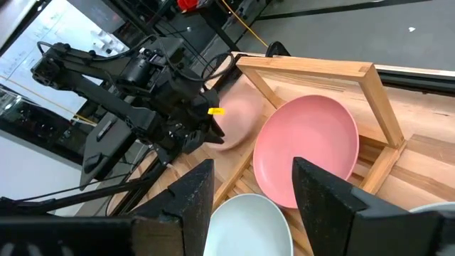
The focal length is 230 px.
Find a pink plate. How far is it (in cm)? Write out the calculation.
Location: (308, 131)
Edges: (256, 176), (353, 119)
Apparent span = sqrt((353 - 256)^2 + (176 - 119)^2) = 113 px
Real span ≈ 18.7 cm
Depth = focal length * real span / apparent span = 230 * 18.7 / 113 = 38.1 cm
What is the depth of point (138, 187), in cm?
71.8
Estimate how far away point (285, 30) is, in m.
2.512
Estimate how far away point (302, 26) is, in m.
2.332
